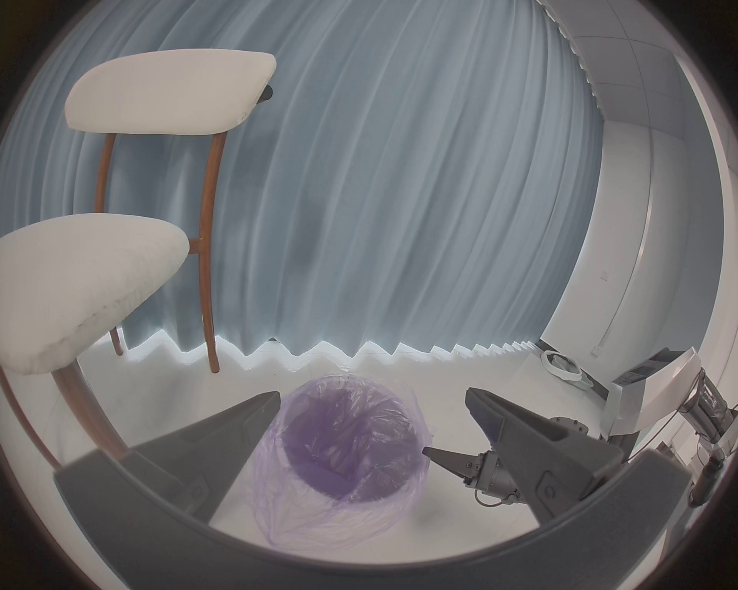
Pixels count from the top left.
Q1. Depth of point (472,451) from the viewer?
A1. About 49.4 cm

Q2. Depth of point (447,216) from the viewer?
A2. About 66.6 cm

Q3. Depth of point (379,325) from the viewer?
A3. About 85.8 cm

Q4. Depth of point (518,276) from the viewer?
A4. About 100.2 cm

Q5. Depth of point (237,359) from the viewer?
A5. About 57.4 cm

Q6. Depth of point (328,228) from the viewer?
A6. About 50.2 cm

